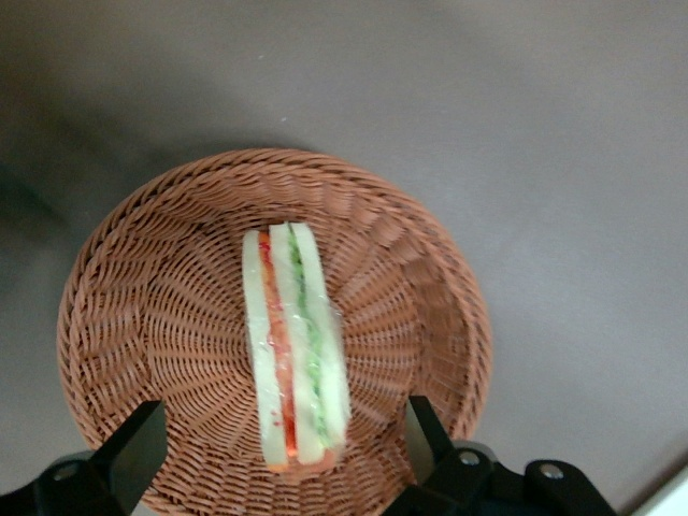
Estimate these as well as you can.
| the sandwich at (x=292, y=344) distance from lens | 23.4 centimeters |
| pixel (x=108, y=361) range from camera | 29.9 centimeters |
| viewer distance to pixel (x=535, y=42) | 29.1 centimeters |
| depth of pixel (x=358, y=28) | 28.6 centimeters |
